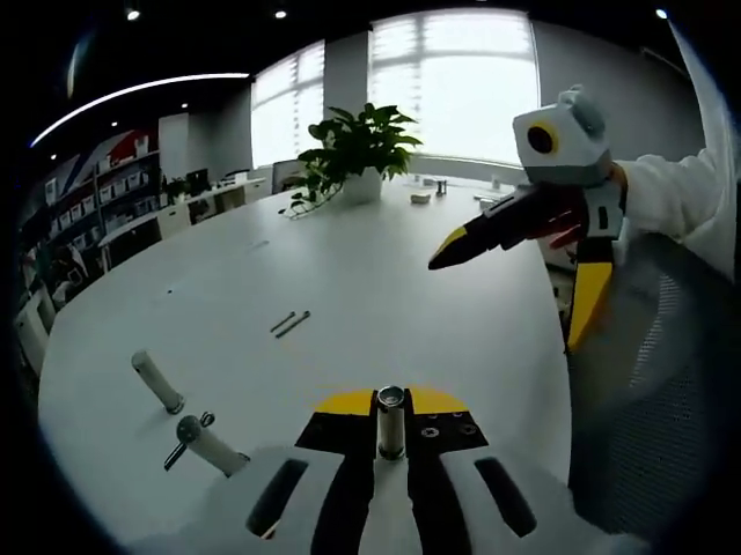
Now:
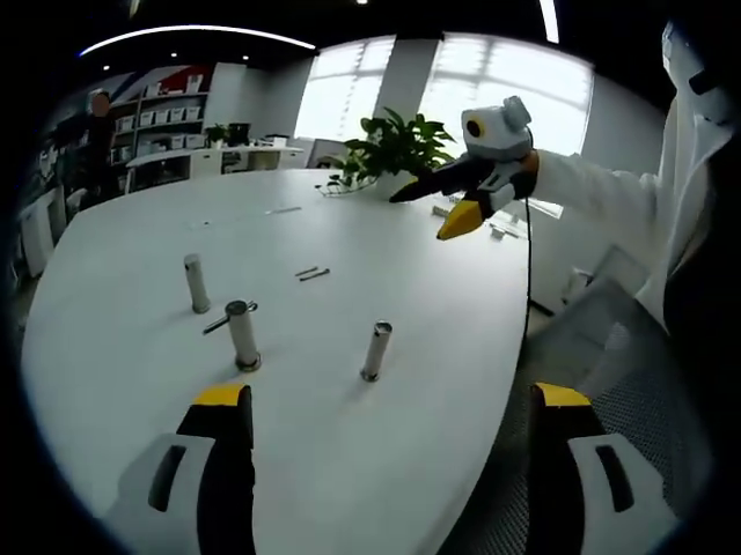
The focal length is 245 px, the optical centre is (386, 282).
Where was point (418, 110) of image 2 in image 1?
[366, 102]
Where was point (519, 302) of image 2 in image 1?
[538, 278]
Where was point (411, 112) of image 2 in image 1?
[359, 105]
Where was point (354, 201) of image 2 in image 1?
[322, 216]
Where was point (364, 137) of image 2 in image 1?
[317, 145]
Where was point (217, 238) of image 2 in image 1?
[181, 307]
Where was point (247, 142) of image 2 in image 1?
[209, 187]
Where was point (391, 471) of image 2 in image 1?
out of view
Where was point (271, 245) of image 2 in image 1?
[239, 299]
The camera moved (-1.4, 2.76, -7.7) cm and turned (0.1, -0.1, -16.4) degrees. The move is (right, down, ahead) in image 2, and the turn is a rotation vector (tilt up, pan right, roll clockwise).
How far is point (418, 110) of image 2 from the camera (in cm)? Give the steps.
Match in image 1: (366, 102)
Lens distortion: too large to triangulate
Depth ≈ 223.3 cm
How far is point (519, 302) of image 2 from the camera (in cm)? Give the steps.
Match in image 1: (538, 278)
Lens distortion: too large to triangulate
Depth ≈ 43.5 cm
